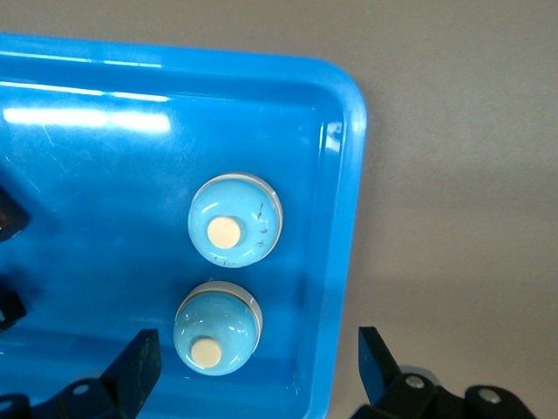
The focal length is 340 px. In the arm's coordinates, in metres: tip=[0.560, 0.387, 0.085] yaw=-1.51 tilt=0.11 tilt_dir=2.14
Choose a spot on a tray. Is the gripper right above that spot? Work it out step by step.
Tray: pixel (115, 130)
Going straight down, the gripper lands at: (276, 272)
Error right in the picture: about -0.113 m
Error up in the picture: about 0.104 m
Picture right, in the arm's axes = (cos(yaw), sin(yaw)) = (cos(-1.51), sin(-1.51)) = (0.061, -0.998)
Picture up, in the arm's axes = (-sin(yaw), cos(yaw)) = (0.998, 0.061)
Move = error right * picture right + error up * picture up = -0.113 * (0.061, -0.998) + 0.104 * (0.998, 0.061) = (0.097, 0.119) m
Target = tip + move = (0.560, 0.387) + (0.097, 0.119) = (0.657, 0.506) m
Distance to move = sqrt(0.097^2 + 0.119^2) = 0.154 m
Lined up (within 0.02 m)? 0.154 >= 0.02, so no
